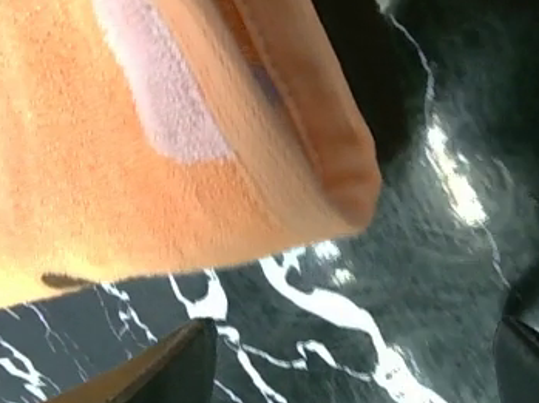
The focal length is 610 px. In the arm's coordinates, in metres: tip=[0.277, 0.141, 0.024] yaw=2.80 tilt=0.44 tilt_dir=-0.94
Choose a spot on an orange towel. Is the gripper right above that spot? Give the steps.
Orange towel: pixel (105, 96)
Going straight down, the gripper lands at: (377, 291)
Gap right in the picture ≈ -0.053 m
Gap up in the picture ≈ 0.056 m
Picture right, in the arm's axes = (cos(yaw), sin(yaw)) = (cos(2.80), sin(2.80)) = (-0.942, 0.335)
Picture up, in the arm's axes = (-sin(yaw), cos(yaw)) = (-0.335, -0.942)
Move = gap right * picture right + gap up * picture up = -0.053 * (-0.942, 0.335) + 0.056 * (-0.335, -0.942) = (0.031, -0.071) m
Target = tip + move = (0.277, 0.141) + (0.031, -0.071) = (0.308, 0.070) m
Distance to move = sqrt(0.031^2 + (-0.071)^2) = 0.077 m
Lined up (within 0.02 m)? 0.077 >= 0.02, so no
